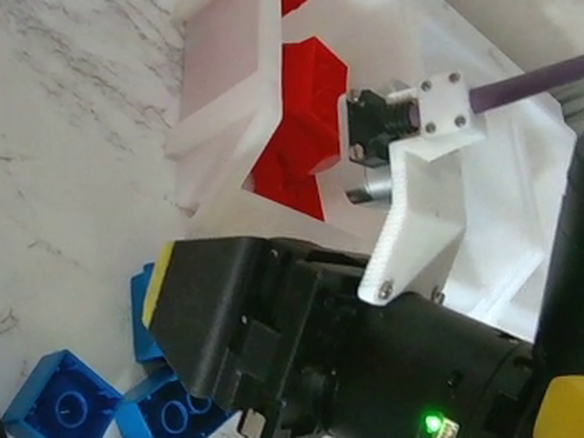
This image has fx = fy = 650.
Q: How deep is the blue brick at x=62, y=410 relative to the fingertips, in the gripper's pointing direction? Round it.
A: Around 0.10 meters
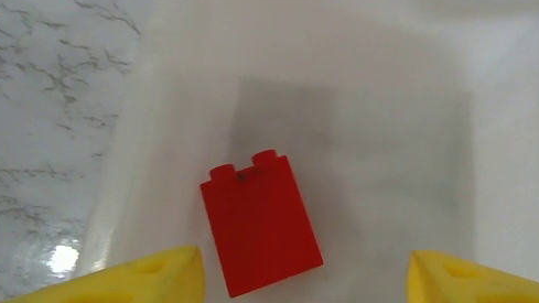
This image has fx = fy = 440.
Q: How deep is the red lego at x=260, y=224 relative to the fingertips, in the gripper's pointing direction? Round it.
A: Around 0.04 meters
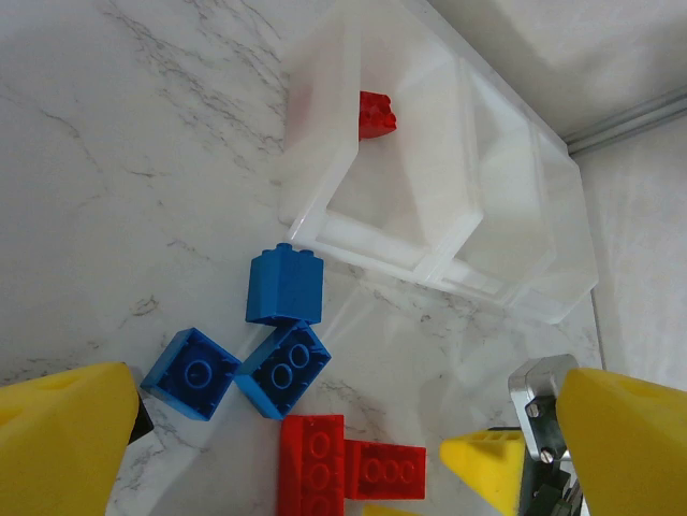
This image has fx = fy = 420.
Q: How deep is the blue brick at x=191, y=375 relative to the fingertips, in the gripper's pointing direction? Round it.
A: Around 0.07 meters
